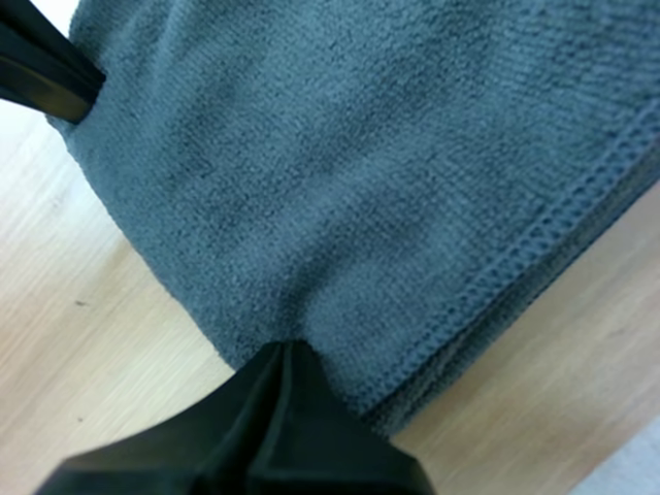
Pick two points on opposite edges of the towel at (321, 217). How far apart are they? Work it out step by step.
True size ≈ 15.3 cm
Edges: (111, 217), (618, 217)
Apparent size = 618 − 111 = 507 px
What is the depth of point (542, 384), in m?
0.101
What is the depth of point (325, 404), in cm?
7.7
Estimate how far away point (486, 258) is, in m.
0.094
